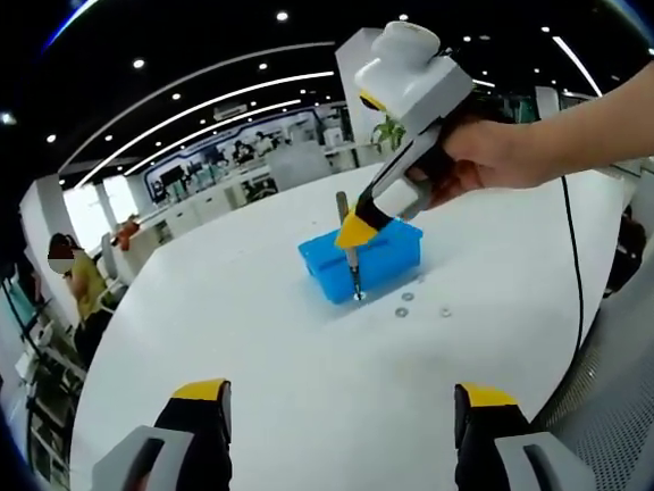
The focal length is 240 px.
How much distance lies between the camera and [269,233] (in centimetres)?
64.4

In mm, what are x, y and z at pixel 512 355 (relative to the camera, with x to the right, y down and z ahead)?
(189, 108, 171)

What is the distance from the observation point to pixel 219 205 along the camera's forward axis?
247.9 centimetres

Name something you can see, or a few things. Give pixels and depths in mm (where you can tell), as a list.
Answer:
- tweezers (354, 271): 248 mm
- washers (405, 309): 279 mm
- container (377, 258)

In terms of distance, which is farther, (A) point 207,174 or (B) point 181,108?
(A) point 207,174

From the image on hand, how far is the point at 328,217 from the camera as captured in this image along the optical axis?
0.635m

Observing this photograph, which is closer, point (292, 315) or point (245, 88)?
point (292, 315)

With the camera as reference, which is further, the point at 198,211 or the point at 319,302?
the point at 198,211

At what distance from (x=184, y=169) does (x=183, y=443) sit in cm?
593.2

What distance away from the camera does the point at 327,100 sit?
4821mm

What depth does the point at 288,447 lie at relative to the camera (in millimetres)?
158

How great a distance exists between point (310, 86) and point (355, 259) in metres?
5.658

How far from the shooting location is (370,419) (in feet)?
0.552

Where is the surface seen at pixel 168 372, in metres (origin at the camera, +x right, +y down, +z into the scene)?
(-0.246, 0.182, 0.268)

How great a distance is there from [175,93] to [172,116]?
4.353 feet

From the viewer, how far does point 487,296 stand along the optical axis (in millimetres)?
254

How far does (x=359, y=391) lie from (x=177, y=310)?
1.331 ft

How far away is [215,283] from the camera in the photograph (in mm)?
475
